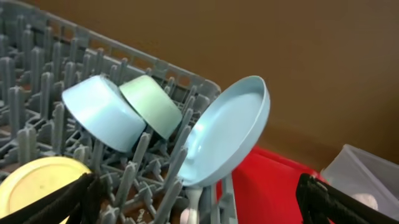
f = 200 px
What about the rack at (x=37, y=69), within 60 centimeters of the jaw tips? Yes.
